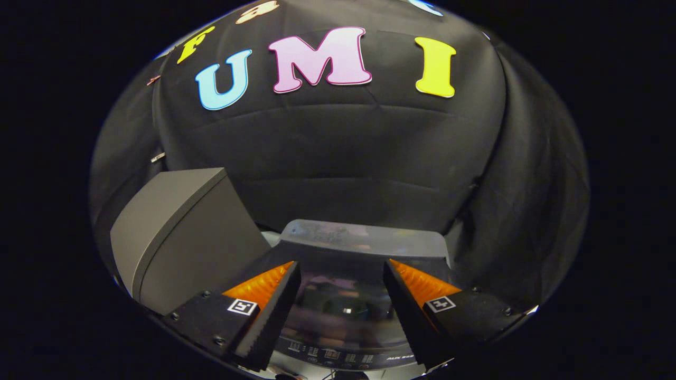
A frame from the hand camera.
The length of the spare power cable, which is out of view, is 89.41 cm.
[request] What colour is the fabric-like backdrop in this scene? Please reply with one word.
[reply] Black
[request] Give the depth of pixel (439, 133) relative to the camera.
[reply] Pixel (439, 133) lies at roughly 55.2 centimeters from the camera.
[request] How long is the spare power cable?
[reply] It is 89.41 cm long.
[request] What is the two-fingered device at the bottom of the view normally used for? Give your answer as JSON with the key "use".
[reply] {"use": "gripping and picking up objects"}
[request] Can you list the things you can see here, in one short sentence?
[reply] I can see colourful letters on a dark backdrop, a grey box-like object, a dark glossy panel and a gripper with two orange-and-black fingers.
